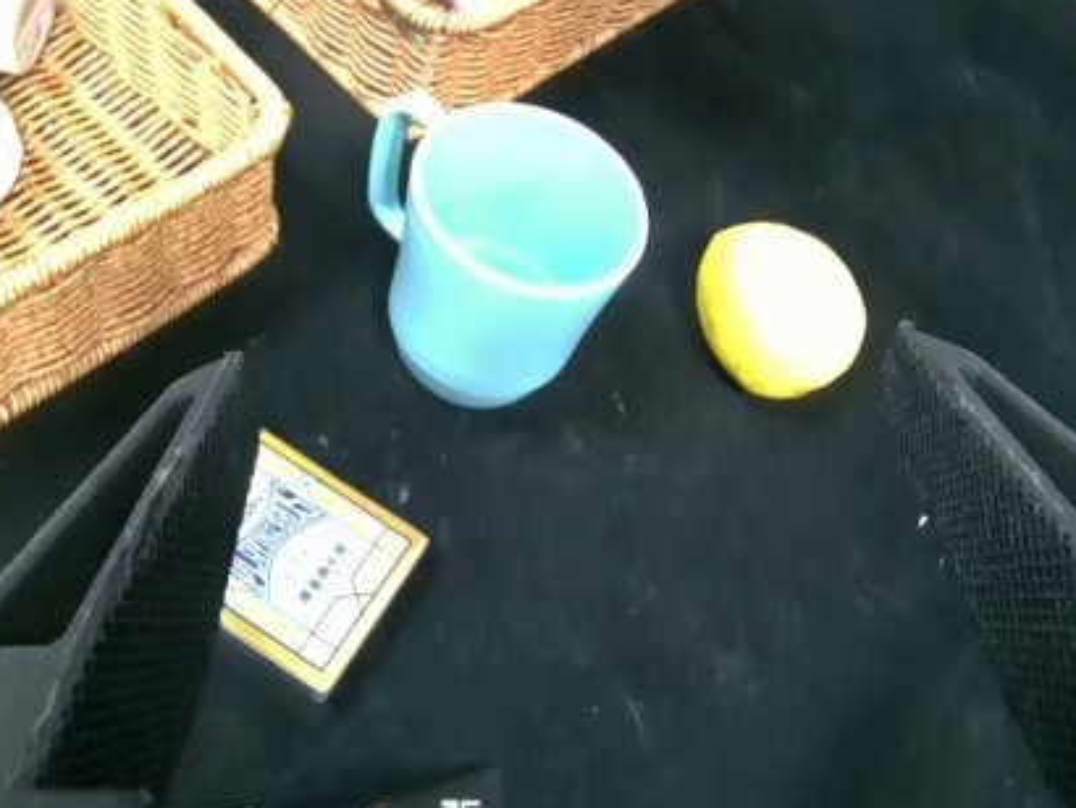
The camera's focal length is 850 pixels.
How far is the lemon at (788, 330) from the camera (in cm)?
35.7
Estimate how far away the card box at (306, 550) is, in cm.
27.4
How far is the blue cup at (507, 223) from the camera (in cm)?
31.2
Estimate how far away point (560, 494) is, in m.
0.33
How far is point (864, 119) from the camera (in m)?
0.49
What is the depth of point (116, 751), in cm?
7.8
